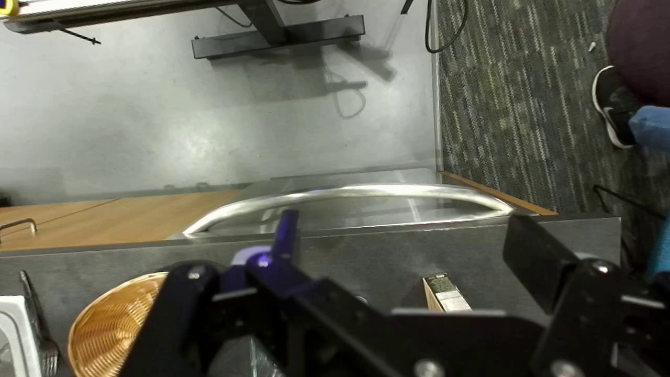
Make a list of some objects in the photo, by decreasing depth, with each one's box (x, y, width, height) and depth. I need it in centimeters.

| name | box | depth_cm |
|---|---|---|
| black sneaker | [592, 65, 50, 83] | 137.4 |
| metal fork | [20, 270, 39, 107] | 58.3 |
| wicker basket | [68, 272, 100, 105] | 56.3 |
| small cardboard box | [422, 273, 50, 39] | 50.3 |

